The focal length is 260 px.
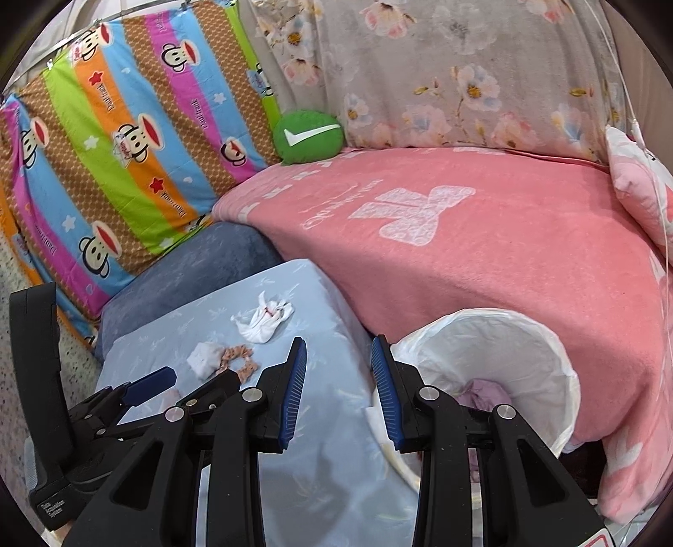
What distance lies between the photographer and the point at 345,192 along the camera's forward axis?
0.72 meters

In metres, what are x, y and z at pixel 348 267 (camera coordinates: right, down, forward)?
(0.021, -0.031, 0.534)

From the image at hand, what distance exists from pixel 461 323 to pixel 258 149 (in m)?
1.22

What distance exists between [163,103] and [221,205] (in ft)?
1.80

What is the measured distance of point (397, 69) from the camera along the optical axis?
70.9cm

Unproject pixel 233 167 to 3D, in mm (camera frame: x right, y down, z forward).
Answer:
(-488, -536, 1056)

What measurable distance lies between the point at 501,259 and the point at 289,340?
356 millimetres

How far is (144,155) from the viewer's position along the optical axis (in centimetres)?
71.9

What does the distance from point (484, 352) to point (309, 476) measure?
0.30m

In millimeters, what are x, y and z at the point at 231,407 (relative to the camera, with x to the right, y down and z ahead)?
(-34, 40, 72)

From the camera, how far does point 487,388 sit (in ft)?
1.15

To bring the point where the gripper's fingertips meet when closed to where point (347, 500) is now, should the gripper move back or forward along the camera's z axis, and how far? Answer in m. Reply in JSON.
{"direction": "forward", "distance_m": 0.066}

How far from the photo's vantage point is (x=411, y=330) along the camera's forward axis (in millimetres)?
480

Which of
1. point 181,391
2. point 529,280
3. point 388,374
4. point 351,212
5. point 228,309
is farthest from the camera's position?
point 351,212

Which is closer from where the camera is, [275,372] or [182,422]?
[182,422]

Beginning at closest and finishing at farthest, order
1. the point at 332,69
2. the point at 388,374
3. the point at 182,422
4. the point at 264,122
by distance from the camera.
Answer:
1. the point at 182,422
2. the point at 388,374
3. the point at 332,69
4. the point at 264,122

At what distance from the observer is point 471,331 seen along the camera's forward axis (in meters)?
0.33

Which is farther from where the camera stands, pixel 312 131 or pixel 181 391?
pixel 312 131

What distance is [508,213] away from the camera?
42.5cm

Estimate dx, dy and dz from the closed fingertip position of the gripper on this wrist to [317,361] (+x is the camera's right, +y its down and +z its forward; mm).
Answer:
(-31, 74, 226)

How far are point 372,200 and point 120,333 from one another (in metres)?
0.84

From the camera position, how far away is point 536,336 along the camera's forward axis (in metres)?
0.26

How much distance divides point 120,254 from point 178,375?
76.4cm

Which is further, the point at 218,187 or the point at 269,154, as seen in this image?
the point at 269,154

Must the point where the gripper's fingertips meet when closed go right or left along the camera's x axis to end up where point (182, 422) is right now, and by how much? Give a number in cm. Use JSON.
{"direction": "left", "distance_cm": 5.0}

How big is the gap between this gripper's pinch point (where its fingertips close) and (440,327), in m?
0.23

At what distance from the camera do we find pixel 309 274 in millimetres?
530
